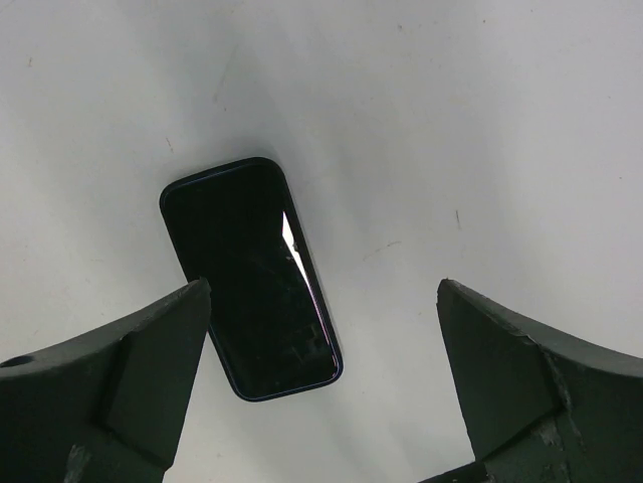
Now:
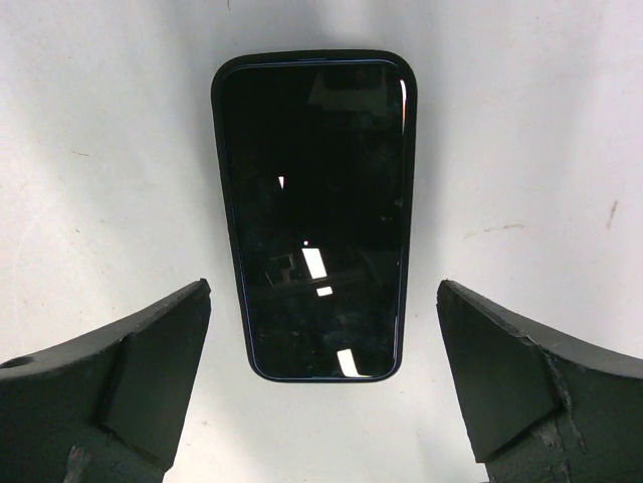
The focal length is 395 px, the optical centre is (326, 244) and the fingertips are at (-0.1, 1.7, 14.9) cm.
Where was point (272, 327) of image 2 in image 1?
[241, 357]
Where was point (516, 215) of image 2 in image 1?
[393, 236]
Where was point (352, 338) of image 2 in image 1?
[299, 352]
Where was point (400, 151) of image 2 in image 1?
[286, 216]
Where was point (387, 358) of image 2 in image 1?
[330, 363]
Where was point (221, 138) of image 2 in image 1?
[172, 232]
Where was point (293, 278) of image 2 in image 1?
[244, 312]
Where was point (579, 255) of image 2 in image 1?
[448, 253]
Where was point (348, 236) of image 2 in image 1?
[271, 276]
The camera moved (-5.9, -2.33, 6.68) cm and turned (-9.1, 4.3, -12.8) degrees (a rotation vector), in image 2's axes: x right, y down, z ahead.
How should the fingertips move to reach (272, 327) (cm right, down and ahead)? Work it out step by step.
Match in image 1: (241, 357)
Lens distortion: small
Corrected for the turn = (241, 357) rotated by (9.1, -4.3, 12.8) degrees = (196, 269)
Shift in x = 196 - 272 = -76 px
Pixels from centre = 196 - 326 = -130 px
Depth = (focal length * move right - pixels from centre * move ahead) / shift = (395 * (-5.9) - (-130) * 6.68) / (-76) = (-2330.5 - (-868.4)) / (-76) = -1462.1 / (-76) = 19.2 cm
Right of the camera = (x - centre x) * depth / focal length = (272 - 326) * 19.2 / 395 = -2.6 cm
Down from the camera = (y - centre y) * depth / focal length = (327 - 244) * 19.2 / 395 = 4.0 cm
From the fingertips = (right, down, depth) - fingertips = (-2.6, 4.0, 19.2) - (-0.1, 1.7, 14.9) = (-2.5, 2.3, 4.3) cm
If I closed now, would that point be between the fingertips? no
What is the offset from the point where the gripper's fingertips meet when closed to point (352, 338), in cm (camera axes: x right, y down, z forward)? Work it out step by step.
Match in image 1: (299, 352)
Lens distortion: small
Corrected for the turn = (299, 352) rotated by (9.1, -4.3, 12.8) degrees = (254, 276)
Shift in x = 254 - 352 = -98 px
Pixels from centre = 254 - 326 = -72 px
Depth = (focal length * move right - pixels from centre * move ahead) / shift = (395 * (-5.9) - (-72) * 6.68) / (-98) = (-2330.5 - (-480.96)) / (-98) = -1849.54 / (-98) = 18.9 cm
Right of the camera = (x - centre x) * depth / focal length = (352 - 326) * 18.9 / 395 = 1.2 cm
Down from the camera = (y - centre y) * depth / focal length = (338 - 244) * 18.9 / 395 = 4.5 cm
From the fingertips = (right, down, depth) - fingertips = (1.2, 4.5, 18.9) - (-0.1, 1.7, 14.9) = (1.3, 2.8, 4.0) cm
If I closed now, would that point be between the fingertips? no
